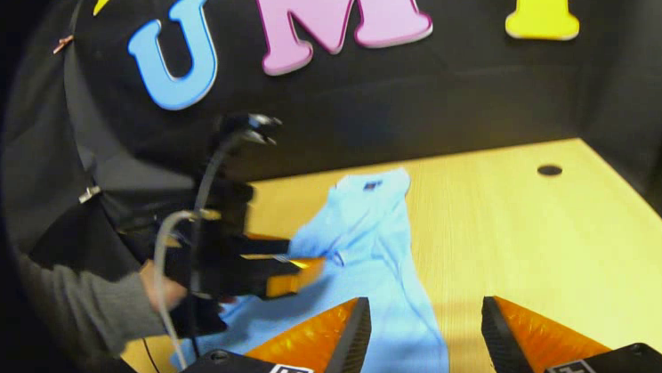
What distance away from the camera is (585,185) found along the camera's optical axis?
1.114ft

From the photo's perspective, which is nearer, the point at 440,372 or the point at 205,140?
the point at 440,372

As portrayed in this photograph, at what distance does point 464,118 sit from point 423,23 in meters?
0.252

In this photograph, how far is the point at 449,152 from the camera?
24.35 inches

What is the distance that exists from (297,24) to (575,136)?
2.300 feet

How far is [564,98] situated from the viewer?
435mm

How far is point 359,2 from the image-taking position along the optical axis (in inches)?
17.03

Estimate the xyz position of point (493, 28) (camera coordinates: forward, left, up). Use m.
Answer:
(0.396, -0.282, 0.345)

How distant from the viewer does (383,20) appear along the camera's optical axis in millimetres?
447

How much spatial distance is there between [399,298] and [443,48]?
496 millimetres

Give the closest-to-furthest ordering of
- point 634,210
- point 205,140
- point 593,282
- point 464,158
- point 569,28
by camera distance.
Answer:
point 593,282, point 634,210, point 569,28, point 464,158, point 205,140

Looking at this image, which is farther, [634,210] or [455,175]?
[455,175]

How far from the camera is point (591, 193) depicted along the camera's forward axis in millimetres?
319

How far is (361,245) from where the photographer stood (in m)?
0.431

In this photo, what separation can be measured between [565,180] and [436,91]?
1.081 ft

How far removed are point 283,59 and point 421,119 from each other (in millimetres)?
337

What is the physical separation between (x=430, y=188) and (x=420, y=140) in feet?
0.512

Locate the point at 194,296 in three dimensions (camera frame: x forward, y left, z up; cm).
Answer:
(21.4, 12.9, -10.6)

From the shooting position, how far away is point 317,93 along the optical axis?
0.592 meters

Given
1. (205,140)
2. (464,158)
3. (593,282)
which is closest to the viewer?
(593,282)

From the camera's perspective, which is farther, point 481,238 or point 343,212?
point 343,212

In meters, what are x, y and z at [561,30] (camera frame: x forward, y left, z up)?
(0.337, -0.420, 0.357)

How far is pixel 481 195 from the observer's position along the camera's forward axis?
17.47 inches
